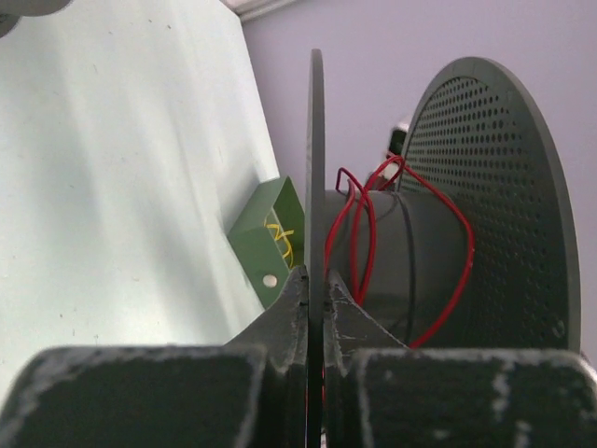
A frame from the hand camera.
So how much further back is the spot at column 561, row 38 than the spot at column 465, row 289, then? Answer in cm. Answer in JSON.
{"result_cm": 56.0}
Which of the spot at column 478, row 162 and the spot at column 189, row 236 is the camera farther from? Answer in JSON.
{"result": "spot at column 189, row 236"}
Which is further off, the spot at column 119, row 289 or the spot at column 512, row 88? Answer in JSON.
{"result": "spot at column 119, row 289"}
